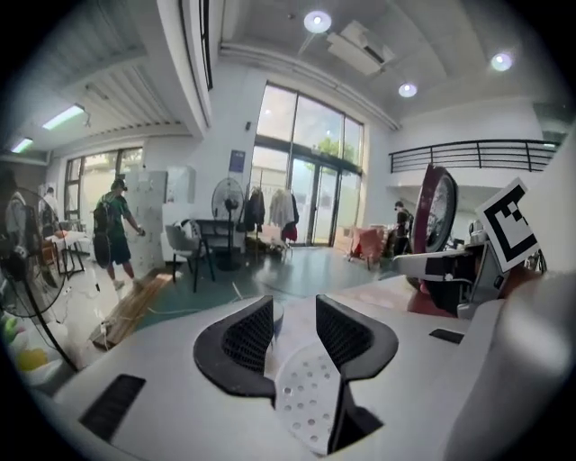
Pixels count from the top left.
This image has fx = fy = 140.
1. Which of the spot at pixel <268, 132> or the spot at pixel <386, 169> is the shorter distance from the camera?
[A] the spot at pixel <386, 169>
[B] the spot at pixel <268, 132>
[B]
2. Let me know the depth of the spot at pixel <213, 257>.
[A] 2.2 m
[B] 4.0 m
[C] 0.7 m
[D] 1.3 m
[A]
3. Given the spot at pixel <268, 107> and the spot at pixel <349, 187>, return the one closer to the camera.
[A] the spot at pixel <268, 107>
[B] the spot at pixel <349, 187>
[A]
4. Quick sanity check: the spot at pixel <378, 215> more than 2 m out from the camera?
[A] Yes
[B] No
[A]
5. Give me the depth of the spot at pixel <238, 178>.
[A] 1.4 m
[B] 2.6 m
[B]
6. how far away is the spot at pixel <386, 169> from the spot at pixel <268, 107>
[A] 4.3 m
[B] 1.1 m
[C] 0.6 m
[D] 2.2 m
[A]
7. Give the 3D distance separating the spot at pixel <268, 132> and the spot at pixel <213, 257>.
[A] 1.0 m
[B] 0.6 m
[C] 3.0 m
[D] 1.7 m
[C]
